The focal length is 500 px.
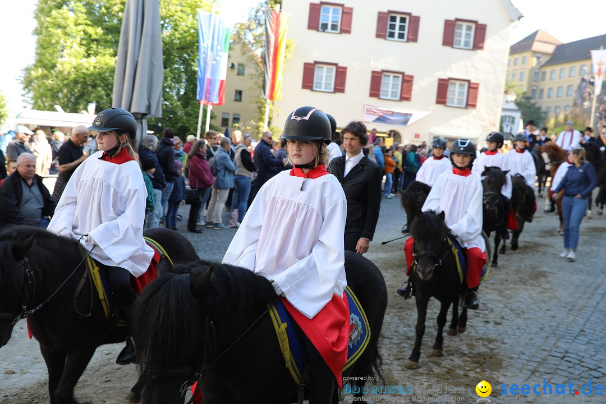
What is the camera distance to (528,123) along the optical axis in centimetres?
2300

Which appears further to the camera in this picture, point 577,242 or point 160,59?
point 577,242

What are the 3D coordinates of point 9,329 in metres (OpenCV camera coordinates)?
(-1.86, 0.81, 3.16)

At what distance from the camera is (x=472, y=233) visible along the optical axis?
605 centimetres

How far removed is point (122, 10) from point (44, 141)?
21646 millimetres

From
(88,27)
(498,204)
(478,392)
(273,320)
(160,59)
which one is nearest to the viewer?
(273,320)

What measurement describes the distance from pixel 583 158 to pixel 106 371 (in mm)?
11579

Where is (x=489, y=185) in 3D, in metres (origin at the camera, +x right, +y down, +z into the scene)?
(3.93, -0.35, 10.50)

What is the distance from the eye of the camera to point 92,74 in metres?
29.4

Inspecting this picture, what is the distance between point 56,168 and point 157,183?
5.50 m

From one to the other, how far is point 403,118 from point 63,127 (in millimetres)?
19878

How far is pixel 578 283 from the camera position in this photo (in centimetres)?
963

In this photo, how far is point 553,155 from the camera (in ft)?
63.0

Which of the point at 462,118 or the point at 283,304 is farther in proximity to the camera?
the point at 462,118

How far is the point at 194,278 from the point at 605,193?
1936 cm

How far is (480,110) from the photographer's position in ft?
105

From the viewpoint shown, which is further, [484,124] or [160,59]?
[484,124]

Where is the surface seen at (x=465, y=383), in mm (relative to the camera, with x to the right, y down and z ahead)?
(1685, 1883, 5172)

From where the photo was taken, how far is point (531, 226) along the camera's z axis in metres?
16.3

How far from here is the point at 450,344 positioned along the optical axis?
633cm

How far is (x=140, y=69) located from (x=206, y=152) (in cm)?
466

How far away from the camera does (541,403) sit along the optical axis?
4770mm

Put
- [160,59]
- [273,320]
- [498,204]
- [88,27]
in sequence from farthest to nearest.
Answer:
[88,27] → [498,204] → [160,59] → [273,320]
